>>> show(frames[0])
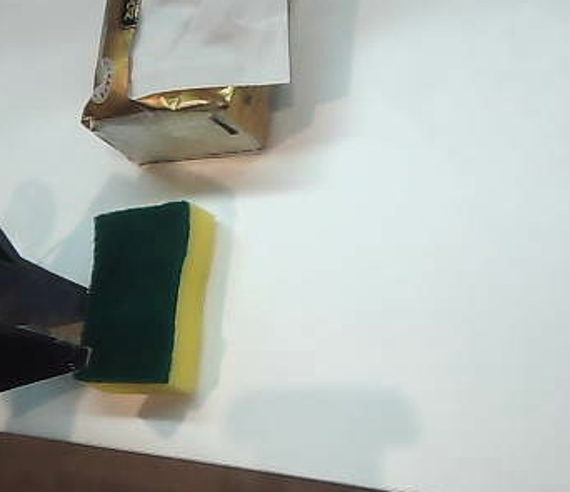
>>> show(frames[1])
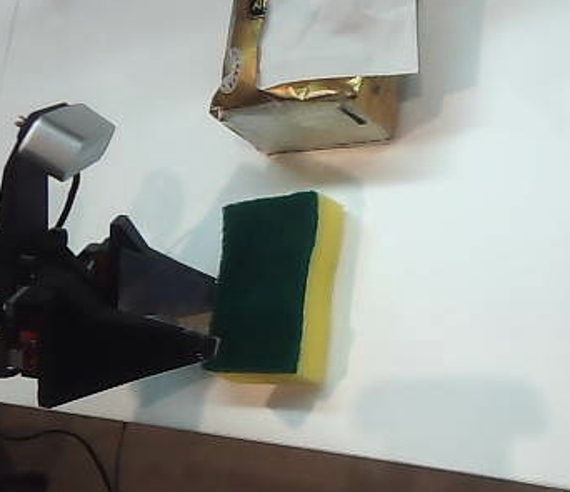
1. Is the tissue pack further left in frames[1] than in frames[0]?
no
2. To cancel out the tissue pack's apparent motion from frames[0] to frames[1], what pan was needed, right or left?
right
